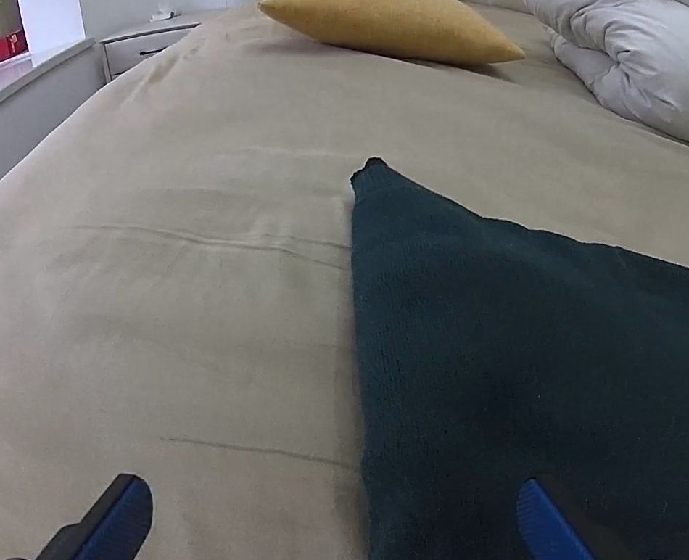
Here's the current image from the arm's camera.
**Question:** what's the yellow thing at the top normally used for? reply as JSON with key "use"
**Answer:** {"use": "supporting the head or back while resting"}

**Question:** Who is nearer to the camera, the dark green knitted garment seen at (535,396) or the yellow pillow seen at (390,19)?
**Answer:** the dark green knitted garment

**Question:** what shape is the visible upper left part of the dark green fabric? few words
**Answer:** a pointed corner

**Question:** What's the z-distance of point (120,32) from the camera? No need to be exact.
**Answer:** 1.44 m

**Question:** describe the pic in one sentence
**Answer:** A dark green knitted item lies on a beige-covered bed between two gripper fingers, with a yellow pillow and bunched pale bedding farther back and a white drawer unit at the upper left.

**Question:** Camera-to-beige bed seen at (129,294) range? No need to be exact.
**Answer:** 0.23 m

